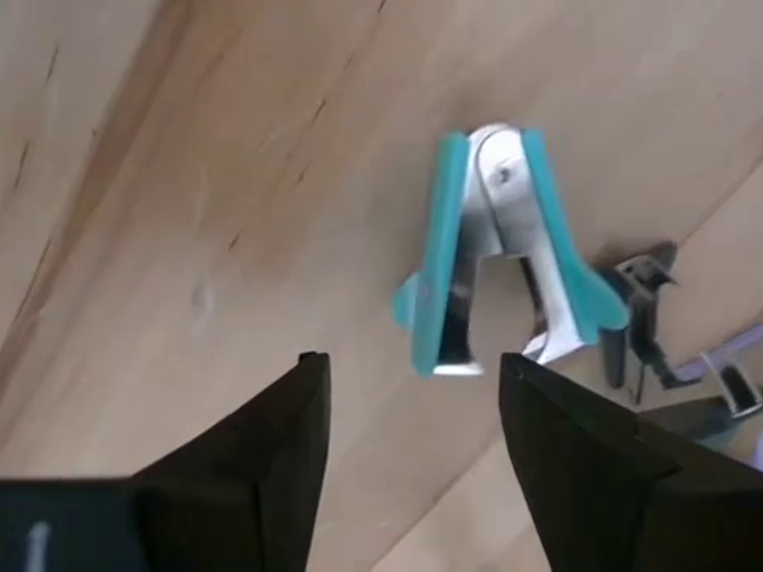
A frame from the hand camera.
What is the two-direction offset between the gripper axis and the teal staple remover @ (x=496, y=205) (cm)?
Right by 1.6 cm; up by 3.6 cm
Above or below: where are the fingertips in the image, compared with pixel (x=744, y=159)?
Below
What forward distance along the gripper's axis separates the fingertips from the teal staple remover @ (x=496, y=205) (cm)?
0.9 cm
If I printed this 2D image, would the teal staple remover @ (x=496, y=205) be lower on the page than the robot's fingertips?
No
